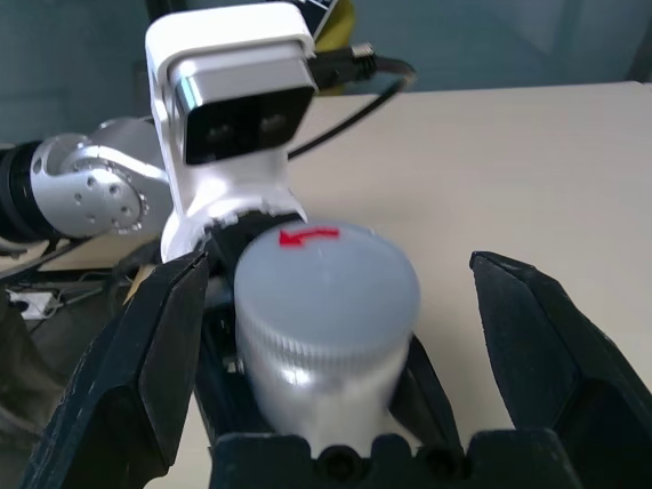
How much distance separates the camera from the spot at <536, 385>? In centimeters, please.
About 9.0 cm.
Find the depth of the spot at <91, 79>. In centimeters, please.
About 122.5 cm.
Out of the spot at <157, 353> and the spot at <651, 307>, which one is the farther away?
The spot at <651, 307>.
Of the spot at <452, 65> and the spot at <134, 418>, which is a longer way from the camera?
The spot at <452, 65>.
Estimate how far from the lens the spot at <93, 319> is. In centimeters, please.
About 139.9 cm.
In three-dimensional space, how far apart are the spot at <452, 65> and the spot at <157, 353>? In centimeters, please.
About 126.6 cm.
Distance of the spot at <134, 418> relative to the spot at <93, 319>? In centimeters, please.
About 152.1 cm.
